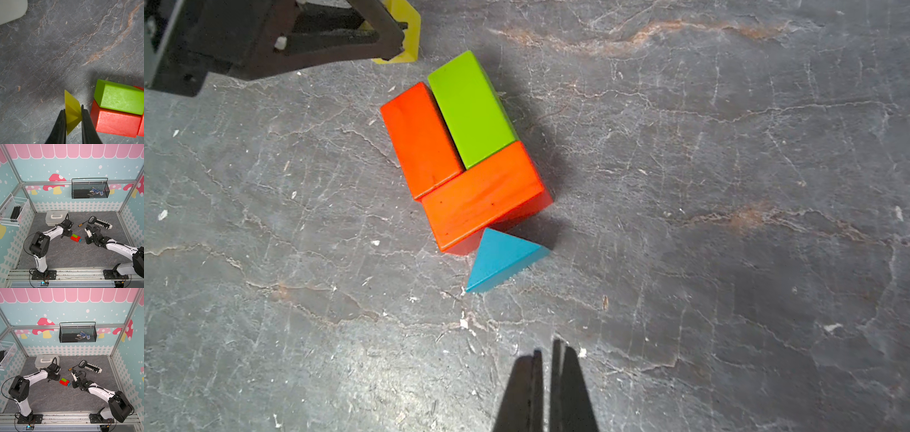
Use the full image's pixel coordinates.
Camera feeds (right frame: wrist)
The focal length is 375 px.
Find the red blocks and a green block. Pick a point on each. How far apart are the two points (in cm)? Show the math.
Red blocks: pixel (422, 138), depth ≈ 20.5 cm
Green block: pixel (472, 110), depth ≈ 20.4 cm
Difference across the image ≈ 3.1 cm
Depth difference = 20.5 - 20.4 = 0.1 cm
Distance = sqrt(difference across the image^2 + depth difference^2) = sqrt(3.1^2 + 0.1^2) = 3.1 cm
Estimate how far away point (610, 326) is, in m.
0.189
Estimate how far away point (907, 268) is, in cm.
17.1
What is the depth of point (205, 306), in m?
0.239
